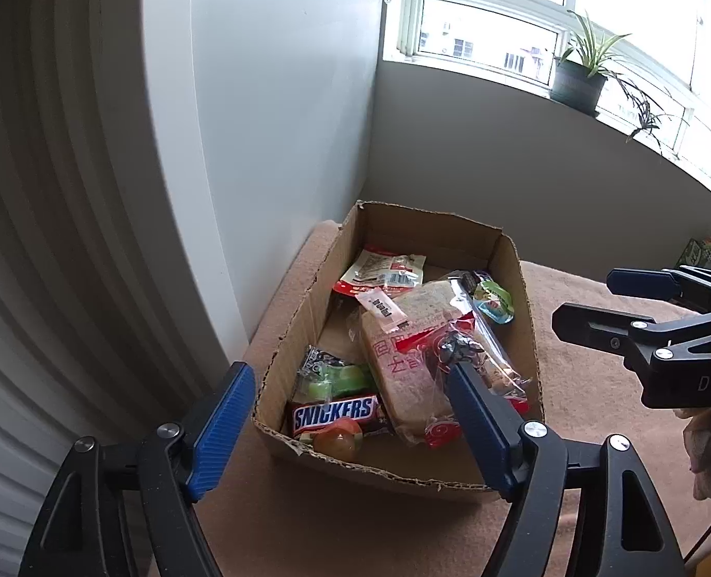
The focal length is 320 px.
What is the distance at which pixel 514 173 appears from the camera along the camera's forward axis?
2.203 feet

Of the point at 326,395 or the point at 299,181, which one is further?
the point at 299,181

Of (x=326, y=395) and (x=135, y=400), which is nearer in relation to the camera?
(x=326, y=395)

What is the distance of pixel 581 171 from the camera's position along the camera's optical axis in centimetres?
61.1

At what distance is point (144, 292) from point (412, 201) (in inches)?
27.77

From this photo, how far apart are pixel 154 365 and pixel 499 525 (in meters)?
0.348

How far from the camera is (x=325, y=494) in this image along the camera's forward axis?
0.174m

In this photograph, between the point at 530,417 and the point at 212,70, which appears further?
the point at 530,417

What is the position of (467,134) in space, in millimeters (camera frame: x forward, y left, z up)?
(643, -261, 354)

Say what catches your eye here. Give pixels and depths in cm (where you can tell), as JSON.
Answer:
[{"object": "open cardboard box", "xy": [384, 470]}, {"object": "red-and-white packet", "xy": [384, 269], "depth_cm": 29.9}, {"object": "clear-wrapped bread pack", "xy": [404, 357]}, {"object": "round orange candy", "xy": [336, 445], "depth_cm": 17.3}, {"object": "green packet", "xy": [704, 249]}, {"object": "potted plant", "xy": [583, 78], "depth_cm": 46.3}]

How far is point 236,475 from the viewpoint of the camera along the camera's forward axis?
17.6 centimetres

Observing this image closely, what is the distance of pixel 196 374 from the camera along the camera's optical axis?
264mm

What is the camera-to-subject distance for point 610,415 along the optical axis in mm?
213

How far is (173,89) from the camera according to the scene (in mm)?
103

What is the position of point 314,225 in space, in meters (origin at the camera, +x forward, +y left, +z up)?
(0.413, 0.054, 0.083)

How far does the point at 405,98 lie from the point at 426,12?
852mm

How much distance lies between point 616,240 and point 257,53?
3.232 feet

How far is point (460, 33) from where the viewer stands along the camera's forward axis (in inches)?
39.06
